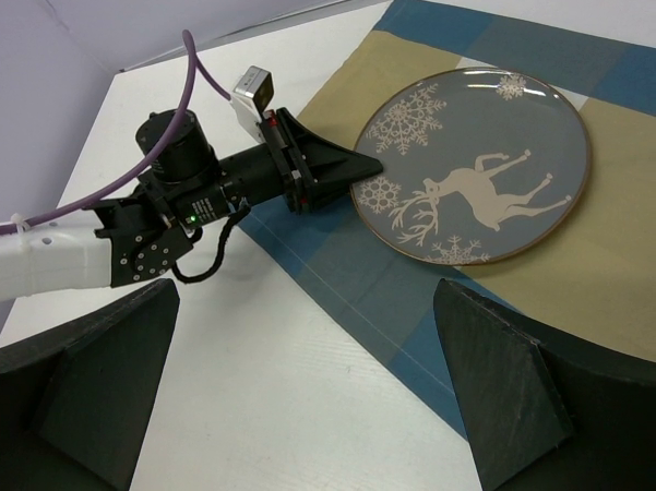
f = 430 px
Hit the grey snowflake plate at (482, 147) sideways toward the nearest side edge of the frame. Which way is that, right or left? Right
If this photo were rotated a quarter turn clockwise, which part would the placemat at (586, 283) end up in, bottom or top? Bottom
